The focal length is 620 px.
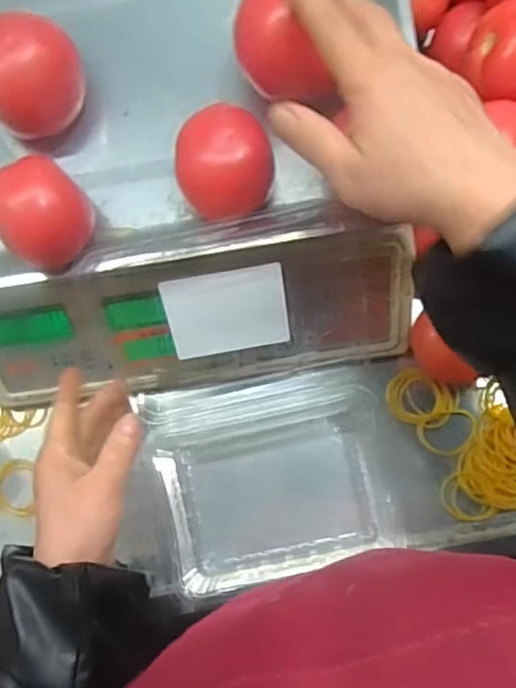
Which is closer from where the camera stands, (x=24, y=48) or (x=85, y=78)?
(x=24, y=48)

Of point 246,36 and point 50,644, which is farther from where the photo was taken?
point 246,36

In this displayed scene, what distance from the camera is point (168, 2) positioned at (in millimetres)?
453

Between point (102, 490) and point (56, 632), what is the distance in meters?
0.091

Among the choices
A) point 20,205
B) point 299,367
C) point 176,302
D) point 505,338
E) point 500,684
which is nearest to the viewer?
point 500,684

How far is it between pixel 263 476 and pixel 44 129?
0.279 meters

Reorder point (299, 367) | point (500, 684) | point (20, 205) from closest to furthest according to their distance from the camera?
point (500, 684)
point (20, 205)
point (299, 367)

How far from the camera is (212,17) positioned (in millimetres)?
450

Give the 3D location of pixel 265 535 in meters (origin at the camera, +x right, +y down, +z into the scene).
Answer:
(0.007, 0.157, 0.484)

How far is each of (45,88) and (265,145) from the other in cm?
13.3

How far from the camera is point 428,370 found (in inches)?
19.52

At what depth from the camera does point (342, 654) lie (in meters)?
0.227

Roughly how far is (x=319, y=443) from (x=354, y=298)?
116 mm

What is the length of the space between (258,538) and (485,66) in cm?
36.4

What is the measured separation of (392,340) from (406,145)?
189 millimetres

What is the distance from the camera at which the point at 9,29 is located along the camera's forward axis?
392 millimetres

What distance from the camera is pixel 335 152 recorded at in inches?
13.35

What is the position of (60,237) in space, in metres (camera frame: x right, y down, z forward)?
(-0.114, -0.056, 0.385)

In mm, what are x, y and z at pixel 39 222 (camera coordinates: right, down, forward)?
(-122, -63, 376)

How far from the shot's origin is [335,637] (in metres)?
0.238

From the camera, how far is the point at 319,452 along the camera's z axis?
492mm

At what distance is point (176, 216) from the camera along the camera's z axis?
1.406 feet
